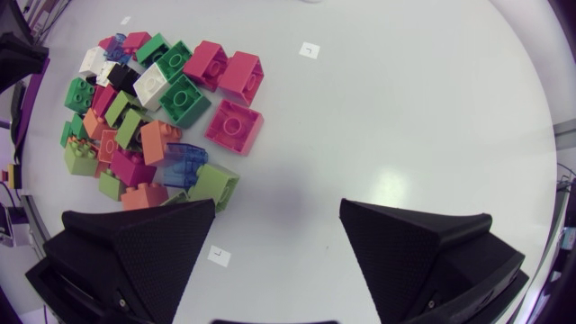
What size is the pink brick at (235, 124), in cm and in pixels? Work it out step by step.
Real size ~ 3.3 cm
Endpoints: (224, 147), (244, 107)
Size in pixels = sqrt((244 - 224)**2 + (147 - 107)**2) = 45 px
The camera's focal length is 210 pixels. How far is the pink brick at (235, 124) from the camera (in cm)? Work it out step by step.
Distance from the camera = focal length * real size / size in pixels = 210 * 3.3 / 45 = 15.4 cm
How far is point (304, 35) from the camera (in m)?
0.17
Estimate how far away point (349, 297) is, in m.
0.14
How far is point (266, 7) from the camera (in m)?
0.17
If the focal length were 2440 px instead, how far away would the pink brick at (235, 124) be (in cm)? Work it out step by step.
Distance from the camera = focal length * real size / size in pixels = 2440 * 3.3 / 45 = 178.9 cm
